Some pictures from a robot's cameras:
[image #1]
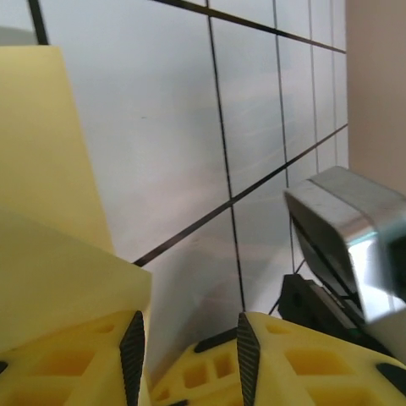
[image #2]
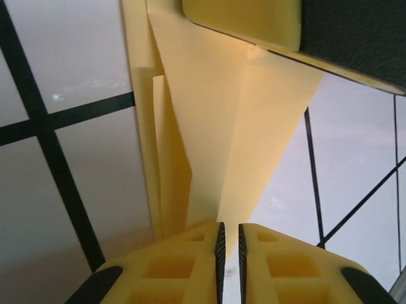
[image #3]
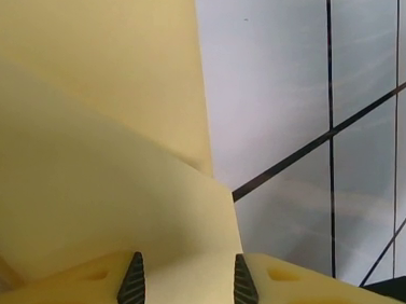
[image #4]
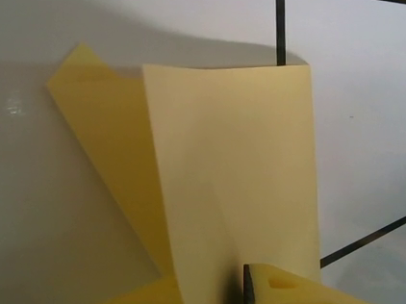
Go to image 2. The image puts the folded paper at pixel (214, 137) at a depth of 9.3 centimetres.
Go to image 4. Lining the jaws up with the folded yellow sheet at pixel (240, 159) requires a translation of 0.2 centimetres right and 2.0 centimetres up.
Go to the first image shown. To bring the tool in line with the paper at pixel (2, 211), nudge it left.
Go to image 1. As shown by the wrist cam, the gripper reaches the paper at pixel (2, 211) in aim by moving up.
